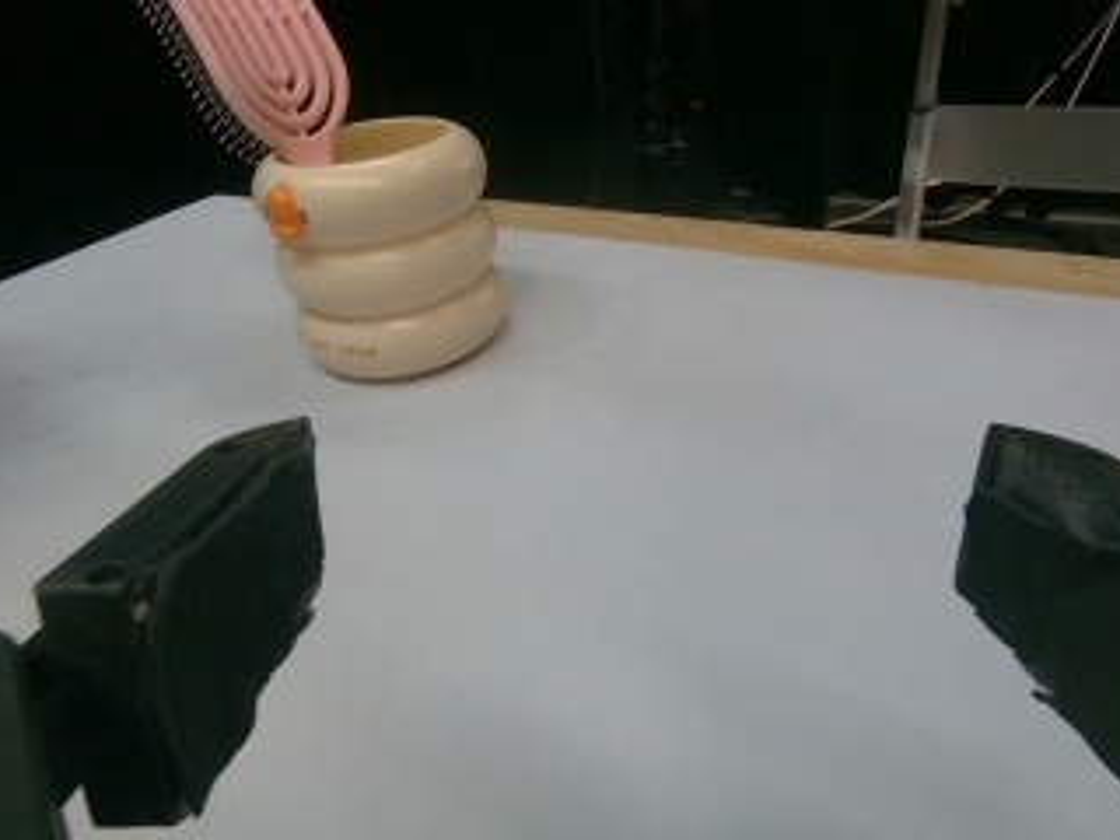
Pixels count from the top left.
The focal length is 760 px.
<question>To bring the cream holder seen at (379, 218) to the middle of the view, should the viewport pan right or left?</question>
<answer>left</answer>
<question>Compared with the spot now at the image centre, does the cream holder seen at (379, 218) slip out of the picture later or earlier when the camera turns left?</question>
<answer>later</answer>
